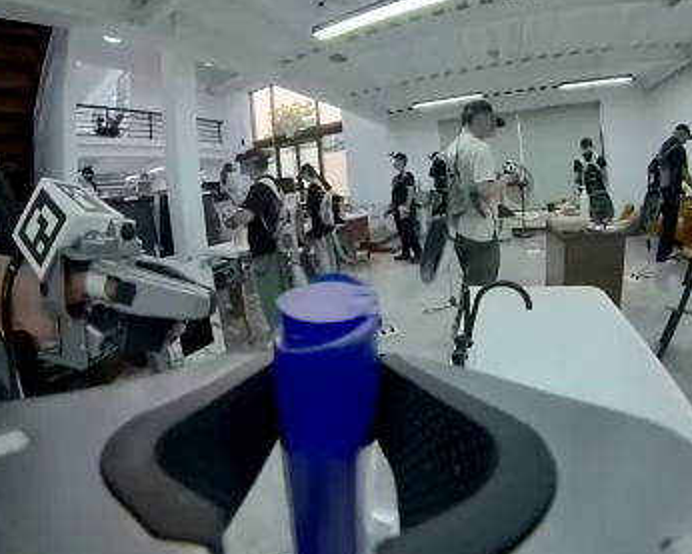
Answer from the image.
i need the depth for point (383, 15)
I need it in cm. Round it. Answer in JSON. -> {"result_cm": 174}
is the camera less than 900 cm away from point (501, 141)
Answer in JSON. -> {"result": true}
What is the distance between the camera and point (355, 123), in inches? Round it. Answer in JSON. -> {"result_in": 187}
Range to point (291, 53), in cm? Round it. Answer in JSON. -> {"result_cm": 288}
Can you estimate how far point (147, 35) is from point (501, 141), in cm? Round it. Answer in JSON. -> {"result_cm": 552}
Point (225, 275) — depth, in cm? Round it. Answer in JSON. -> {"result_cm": 265}
